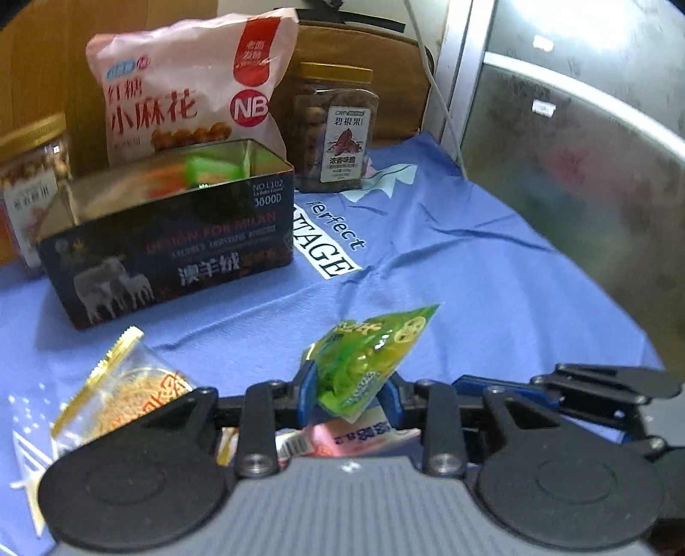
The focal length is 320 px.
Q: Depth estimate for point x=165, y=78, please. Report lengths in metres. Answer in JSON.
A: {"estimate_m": 0.217}
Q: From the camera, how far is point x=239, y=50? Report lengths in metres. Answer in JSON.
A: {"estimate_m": 0.250}
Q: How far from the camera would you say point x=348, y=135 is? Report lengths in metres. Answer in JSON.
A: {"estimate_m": 0.350}
